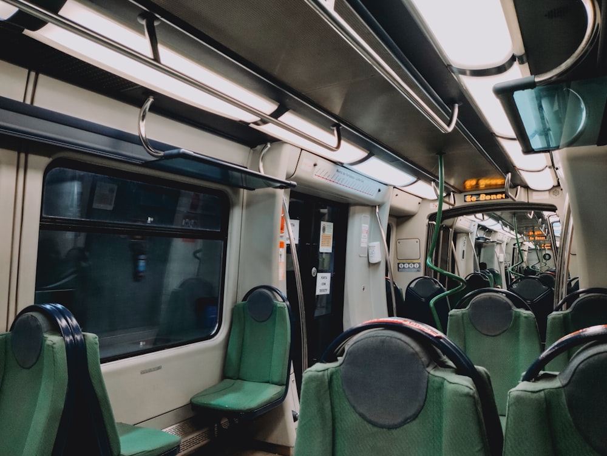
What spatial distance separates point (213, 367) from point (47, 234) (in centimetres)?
173

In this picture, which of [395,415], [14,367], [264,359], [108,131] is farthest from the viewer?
[264,359]

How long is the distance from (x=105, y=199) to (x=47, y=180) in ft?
1.29

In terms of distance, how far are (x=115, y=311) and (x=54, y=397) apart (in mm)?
1228

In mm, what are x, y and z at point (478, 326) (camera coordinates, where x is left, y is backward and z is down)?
(-1210, -2840, 686)

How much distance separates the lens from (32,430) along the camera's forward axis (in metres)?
1.80

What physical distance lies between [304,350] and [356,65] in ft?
7.68

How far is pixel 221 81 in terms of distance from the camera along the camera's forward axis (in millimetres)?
2229

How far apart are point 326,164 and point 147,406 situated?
268 centimetres

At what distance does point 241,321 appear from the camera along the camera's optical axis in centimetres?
365

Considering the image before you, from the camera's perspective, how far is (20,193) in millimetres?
2229

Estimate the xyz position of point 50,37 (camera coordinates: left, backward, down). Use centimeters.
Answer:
(108, -174, -81)

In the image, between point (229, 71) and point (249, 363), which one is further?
point (249, 363)

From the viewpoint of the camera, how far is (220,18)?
69.4 inches

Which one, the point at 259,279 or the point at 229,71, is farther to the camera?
the point at 259,279

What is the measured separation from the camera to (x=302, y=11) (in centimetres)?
168

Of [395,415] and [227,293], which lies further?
[227,293]

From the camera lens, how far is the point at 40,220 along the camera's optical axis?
237cm

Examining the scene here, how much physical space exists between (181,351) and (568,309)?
275 cm

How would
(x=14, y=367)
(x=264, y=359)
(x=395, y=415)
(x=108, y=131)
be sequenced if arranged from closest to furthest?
(x=395, y=415)
(x=14, y=367)
(x=108, y=131)
(x=264, y=359)

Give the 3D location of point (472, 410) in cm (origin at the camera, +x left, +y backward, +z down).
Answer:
(-44, -107, 48)

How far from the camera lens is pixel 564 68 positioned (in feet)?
4.19

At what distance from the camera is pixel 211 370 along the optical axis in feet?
11.5
